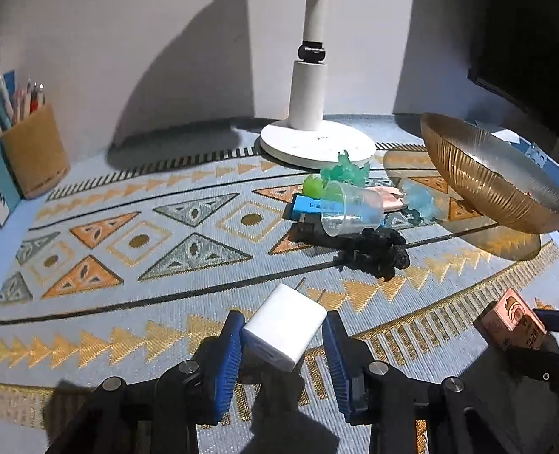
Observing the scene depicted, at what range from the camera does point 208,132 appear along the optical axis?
1.223 ft

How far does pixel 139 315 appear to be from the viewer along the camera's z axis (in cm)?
14.5

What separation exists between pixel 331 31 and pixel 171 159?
31.3 centimetres

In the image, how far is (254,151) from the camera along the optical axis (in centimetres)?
32.7

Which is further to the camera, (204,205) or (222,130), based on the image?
(222,130)

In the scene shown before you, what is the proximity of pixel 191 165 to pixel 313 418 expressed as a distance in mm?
284

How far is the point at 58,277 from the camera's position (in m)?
0.160

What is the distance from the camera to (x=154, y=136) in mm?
357

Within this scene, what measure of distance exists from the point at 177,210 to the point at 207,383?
0.191m

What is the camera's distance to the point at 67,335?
124mm

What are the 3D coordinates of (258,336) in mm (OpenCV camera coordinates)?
(-9, 44, 98)

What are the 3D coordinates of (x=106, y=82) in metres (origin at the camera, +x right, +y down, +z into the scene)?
(-0.253, -0.220, 0.279)

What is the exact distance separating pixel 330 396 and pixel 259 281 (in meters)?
0.088

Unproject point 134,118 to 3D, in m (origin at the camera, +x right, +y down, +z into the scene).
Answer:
(-0.221, -0.171, 0.333)

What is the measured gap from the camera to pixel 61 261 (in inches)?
6.84

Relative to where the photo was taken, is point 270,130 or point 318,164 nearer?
point 318,164

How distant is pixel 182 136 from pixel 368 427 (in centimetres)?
40.4

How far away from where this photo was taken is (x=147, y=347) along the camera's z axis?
5.08 inches

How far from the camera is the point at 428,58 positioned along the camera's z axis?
37.5 cm

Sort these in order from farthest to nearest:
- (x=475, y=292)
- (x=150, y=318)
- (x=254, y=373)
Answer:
(x=475, y=292), (x=150, y=318), (x=254, y=373)

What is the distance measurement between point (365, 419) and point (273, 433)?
67 millimetres

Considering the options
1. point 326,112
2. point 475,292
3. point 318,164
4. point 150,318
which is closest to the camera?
point 150,318
